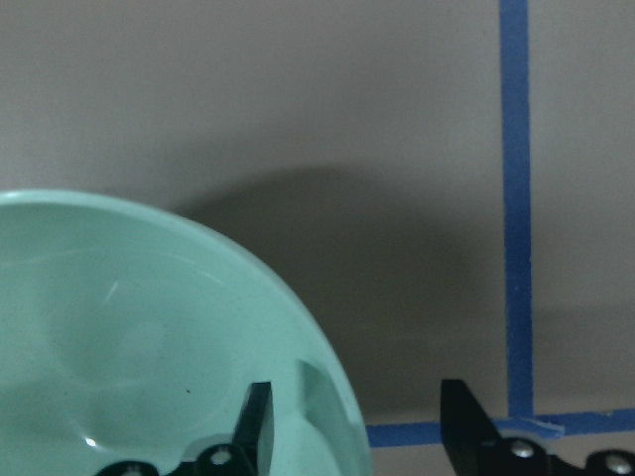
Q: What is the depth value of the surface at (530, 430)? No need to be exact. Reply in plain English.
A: Maybe 182 mm.
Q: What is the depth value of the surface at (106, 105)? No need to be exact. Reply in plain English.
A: Maybe 169 mm.
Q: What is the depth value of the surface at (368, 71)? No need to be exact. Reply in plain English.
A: Maybe 164 mm.
